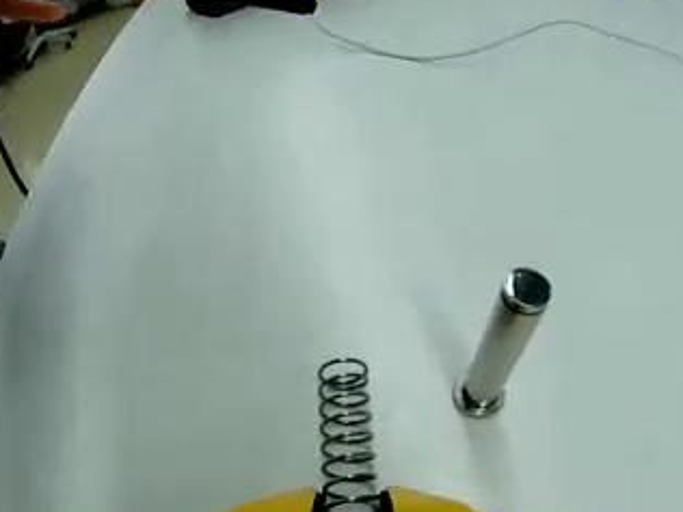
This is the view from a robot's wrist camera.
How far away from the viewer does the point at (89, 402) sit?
14.1 cm.
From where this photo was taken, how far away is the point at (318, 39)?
34.3 cm.
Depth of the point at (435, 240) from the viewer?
18.5 cm.
